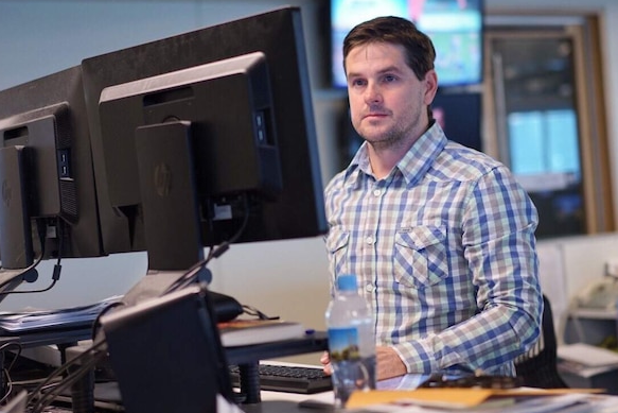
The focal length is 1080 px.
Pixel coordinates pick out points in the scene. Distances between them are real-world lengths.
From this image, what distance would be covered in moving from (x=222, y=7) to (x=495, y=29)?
215 centimetres

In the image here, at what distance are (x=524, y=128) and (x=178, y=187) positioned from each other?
5.44m

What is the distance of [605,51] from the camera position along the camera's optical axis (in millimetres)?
6986

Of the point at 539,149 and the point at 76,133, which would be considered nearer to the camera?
the point at 76,133

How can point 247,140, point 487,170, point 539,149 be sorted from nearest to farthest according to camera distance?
point 247,140
point 487,170
point 539,149

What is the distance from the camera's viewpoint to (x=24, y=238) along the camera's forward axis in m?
2.10

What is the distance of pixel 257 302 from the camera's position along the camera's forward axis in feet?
17.5

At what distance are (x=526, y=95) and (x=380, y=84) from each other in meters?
4.80

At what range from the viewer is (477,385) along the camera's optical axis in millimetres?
1403

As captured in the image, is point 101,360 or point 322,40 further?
point 322,40

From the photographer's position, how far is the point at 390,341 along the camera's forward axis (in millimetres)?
2195

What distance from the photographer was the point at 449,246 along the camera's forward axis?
84.7 inches

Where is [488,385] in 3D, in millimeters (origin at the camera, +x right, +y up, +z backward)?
(234, -234, -1405)

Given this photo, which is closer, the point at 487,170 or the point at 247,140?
the point at 247,140

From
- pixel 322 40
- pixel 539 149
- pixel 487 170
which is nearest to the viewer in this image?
pixel 487 170

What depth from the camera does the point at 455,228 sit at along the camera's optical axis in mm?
2152

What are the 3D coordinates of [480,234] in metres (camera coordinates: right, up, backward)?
(0.34, -0.05, -2.11)

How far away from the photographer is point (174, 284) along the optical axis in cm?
159

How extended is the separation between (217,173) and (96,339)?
0.32 metres

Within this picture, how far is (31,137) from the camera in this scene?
208 centimetres

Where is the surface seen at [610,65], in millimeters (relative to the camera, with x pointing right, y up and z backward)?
(1977, 926, -6979)

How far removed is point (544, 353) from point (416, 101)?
173 centimetres

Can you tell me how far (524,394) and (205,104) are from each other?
0.63m
